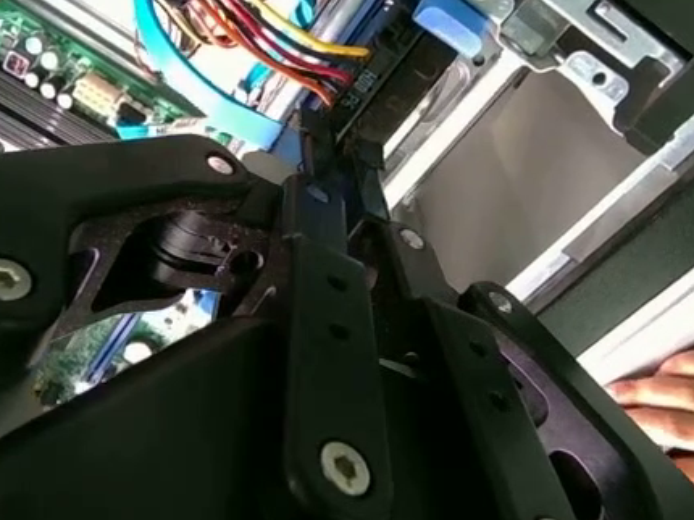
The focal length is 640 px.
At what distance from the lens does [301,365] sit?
3.00 inches

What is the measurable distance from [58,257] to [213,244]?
1.47 inches

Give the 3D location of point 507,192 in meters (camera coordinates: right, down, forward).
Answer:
(0.062, -0.026, 0.252)

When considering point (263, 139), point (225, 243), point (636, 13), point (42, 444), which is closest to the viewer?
point (42, 444)

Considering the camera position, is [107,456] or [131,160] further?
[131,160]

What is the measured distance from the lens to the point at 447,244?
0.277m

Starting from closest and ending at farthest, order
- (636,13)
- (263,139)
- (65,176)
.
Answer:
1. (65,176)
2. (636,13)
3. (263,139)

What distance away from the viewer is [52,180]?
8.4 cm

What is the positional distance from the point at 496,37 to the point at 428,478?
10.7 cm

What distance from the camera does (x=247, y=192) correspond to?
114 millimetres

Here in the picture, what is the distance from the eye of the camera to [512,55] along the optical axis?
0.151m

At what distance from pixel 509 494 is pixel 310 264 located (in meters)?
0.040

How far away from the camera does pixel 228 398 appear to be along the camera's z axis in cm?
7.6

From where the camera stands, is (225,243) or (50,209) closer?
(50,209)

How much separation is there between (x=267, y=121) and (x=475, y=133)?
0.599 ft

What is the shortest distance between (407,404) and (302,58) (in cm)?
9.4

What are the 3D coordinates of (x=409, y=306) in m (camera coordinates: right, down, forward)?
(0.010, 0.008, 0.110)

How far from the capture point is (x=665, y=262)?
6.40 inches

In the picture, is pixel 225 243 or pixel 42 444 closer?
pixel 42 444

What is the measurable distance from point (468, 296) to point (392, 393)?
39 mm

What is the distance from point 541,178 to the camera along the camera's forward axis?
0.232 metres

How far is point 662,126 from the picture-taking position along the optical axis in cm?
14.8

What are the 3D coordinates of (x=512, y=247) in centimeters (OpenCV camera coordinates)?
(5.6, -0.5, 22.5)
